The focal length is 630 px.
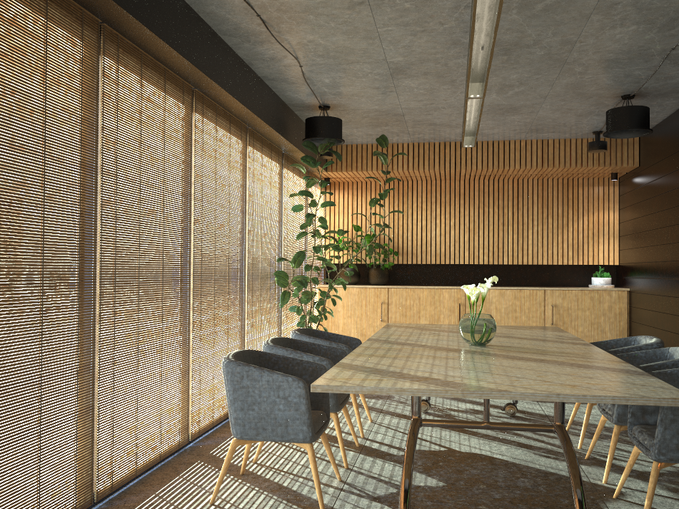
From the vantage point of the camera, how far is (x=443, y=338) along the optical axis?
542cm

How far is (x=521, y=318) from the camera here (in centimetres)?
992

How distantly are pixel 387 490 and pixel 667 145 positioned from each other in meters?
6.11

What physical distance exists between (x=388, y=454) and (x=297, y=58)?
366 cm

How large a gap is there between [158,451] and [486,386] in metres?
2.83

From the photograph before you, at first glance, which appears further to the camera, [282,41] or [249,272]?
[249,272]

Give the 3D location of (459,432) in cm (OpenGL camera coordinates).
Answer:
(112, -167, -591)

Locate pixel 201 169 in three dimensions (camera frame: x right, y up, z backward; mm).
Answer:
(-1225, 755, -5652)

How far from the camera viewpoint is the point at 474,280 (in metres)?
10.8

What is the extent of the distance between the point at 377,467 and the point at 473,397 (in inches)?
80.9

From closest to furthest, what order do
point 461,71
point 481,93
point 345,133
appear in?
point 481,93
point 461,71
point 345,133

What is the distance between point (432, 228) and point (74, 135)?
7.72m

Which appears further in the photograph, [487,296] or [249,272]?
[487,296]

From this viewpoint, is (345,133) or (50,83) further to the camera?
(345,133)

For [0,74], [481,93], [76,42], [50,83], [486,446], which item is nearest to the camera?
[0,74]

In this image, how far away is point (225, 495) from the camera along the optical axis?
4.21 metres

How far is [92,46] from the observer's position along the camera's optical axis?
3.95 metres

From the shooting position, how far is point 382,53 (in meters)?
5.81

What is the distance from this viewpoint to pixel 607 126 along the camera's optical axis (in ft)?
23.2

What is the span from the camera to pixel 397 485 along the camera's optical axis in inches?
174

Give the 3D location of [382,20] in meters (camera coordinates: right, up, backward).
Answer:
(0.34, 1.86, -5.04)

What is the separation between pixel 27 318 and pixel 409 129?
6472 millimetres

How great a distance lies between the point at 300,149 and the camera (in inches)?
326
